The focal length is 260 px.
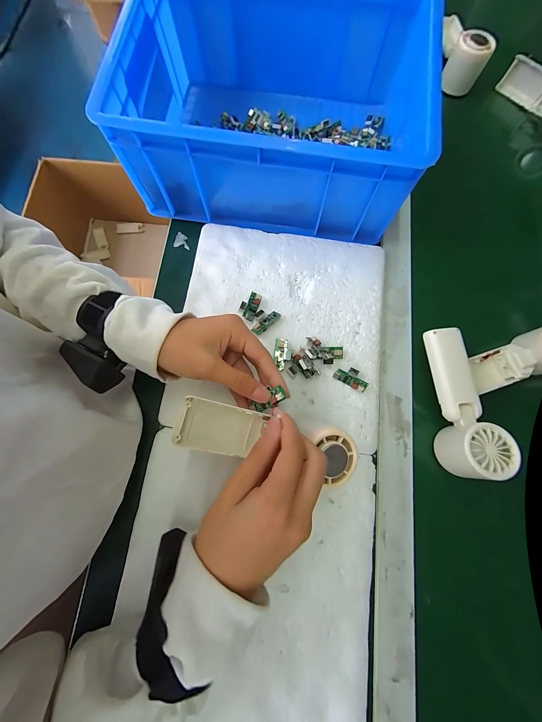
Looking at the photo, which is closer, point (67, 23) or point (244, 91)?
point (244, 91)

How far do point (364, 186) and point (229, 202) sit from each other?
6.43 inches

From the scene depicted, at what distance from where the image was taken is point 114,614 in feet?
0.829

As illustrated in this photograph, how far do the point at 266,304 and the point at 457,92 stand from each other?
1.633 feet

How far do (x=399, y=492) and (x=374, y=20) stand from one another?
57.0cm

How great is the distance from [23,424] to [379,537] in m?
0.338

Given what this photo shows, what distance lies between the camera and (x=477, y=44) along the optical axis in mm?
394

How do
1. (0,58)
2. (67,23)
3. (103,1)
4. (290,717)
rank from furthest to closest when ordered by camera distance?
(67,23) → (0,58) → (103,1) → (290,717)

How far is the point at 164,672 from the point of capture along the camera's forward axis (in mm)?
170

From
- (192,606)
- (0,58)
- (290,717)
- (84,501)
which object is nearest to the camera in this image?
(192,606)

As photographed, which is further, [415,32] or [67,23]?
[67,23]

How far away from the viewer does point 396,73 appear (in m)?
0.367

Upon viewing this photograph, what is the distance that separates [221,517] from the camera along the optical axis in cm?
19.0

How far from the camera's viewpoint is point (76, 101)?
1.548m

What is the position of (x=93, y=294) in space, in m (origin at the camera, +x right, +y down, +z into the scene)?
(-0.171, -0.064, 0.253)

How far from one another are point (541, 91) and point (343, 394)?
595 mm

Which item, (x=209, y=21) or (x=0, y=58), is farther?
(x=0, y=58)

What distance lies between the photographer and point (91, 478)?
0.728 ft

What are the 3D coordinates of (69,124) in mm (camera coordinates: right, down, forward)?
(-1192, -1399, 1558)

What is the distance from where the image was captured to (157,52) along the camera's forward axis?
0.338m

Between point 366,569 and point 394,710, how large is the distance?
0.123 m

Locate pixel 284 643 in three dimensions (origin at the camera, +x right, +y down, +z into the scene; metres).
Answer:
(0.014, 0.276, 0.257)

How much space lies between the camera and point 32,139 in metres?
1.458
